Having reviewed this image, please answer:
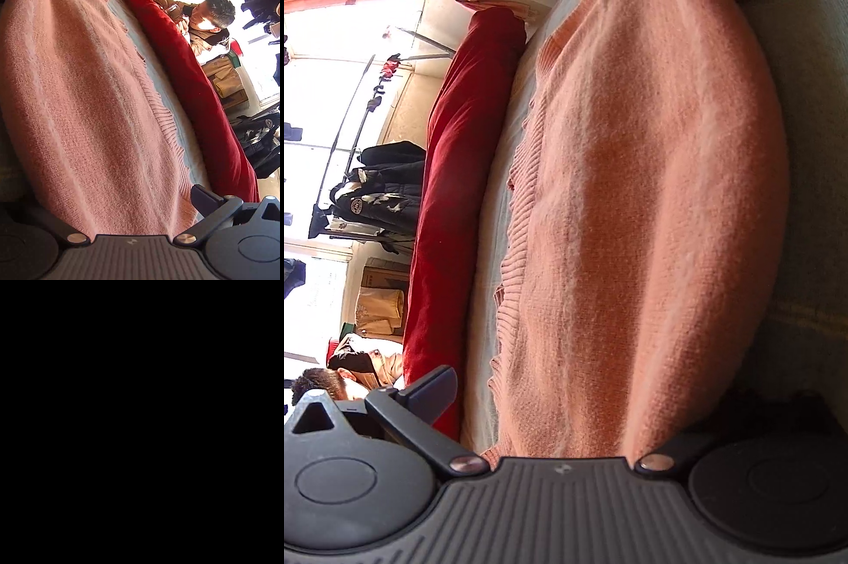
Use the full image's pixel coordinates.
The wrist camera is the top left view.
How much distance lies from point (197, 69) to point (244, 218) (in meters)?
0.545

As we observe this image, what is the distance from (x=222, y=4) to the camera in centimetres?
64.7

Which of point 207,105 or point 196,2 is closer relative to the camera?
point 207,105

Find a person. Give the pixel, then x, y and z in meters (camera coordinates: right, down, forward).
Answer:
[207,28], at (0.356, -0.575, 0.785)

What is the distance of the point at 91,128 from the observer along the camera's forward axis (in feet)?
0.425

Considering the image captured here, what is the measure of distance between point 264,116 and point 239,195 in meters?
0.973

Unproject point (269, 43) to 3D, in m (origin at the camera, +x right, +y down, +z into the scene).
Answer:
(1.504, -1.108, 1.526)

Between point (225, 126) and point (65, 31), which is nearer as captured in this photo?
point (65, 31)

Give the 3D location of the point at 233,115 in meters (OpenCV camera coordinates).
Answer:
(0.940, -0.248, 1.682)

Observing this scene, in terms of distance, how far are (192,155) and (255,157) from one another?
1.406 meters

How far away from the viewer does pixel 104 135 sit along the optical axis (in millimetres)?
138

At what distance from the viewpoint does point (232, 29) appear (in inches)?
70.96

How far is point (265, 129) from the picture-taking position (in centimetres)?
113.1

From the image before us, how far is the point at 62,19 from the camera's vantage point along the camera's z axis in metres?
0.136

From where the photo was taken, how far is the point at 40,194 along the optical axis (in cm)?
8.1

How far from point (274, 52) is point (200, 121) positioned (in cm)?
204.9

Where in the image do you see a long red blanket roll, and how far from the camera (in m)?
(200, 95), 0.522 m

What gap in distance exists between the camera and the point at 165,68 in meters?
0.554
